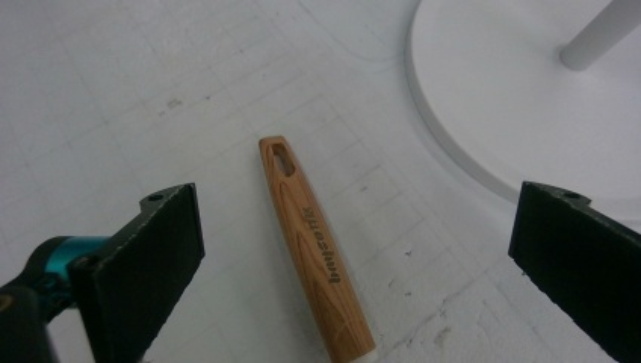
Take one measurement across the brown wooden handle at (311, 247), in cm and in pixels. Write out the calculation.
Actual span ~ 2.0 cm
Opposite edges: (292, 256), (333, 239)
Span in pixels = sqrt((333 - 292)**2 + (256 - 239)**2) = 44 px
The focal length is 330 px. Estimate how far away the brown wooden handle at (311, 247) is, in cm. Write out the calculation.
Depth = focal length * actual span / span in pixels = 330 * 2.0 / 44 = 15.0 cm
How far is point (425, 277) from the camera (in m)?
0.164
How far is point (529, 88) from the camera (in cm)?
18.7
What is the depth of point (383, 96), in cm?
20.1
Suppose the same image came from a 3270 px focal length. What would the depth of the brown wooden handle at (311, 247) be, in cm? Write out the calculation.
Depth = focal length * actual span / span in pixels = 3270 * 2.0 / 44 = 148.6 cm
